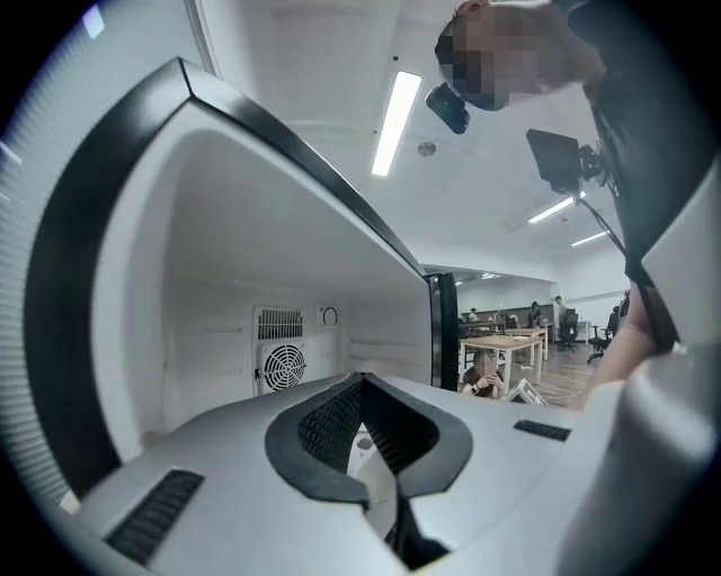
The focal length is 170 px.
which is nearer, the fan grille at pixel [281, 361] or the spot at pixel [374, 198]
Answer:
the fan grille at pixel [281, 361]
